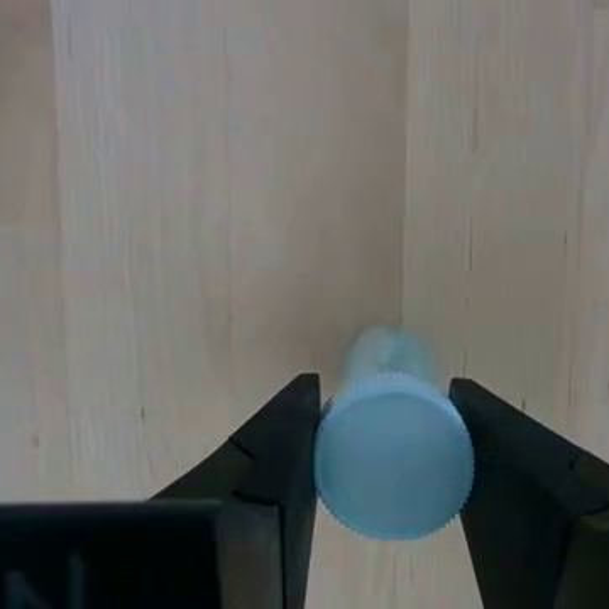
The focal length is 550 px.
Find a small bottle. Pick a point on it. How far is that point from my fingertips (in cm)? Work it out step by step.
Where the fingertips would meet: at (392, 405), depth ~ 11.0 cm
Small bottle: at (388, 455), depth ~ 8.6 cm
Forward = object depth - fingertip depth = 8.6 - 11.0 = -2.4 cm
Right of the fingertips ~ -0.3 cm
Down from the fingertips ~ 0.4 cm
Total distance = sqrt(forward**2 + right**2 + down**2) = sqrt((-2.4)**2 + (-0.3)**2 + 0.4**2) = 2.5 cm
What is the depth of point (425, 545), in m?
0.16
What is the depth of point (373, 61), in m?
0.14
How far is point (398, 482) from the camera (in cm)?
8.6
